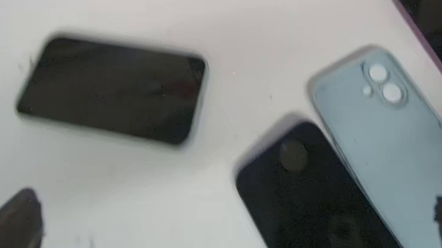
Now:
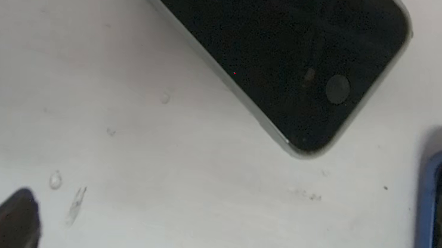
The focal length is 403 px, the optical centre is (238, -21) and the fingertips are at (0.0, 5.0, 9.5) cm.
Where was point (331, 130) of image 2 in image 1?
[185, 131]
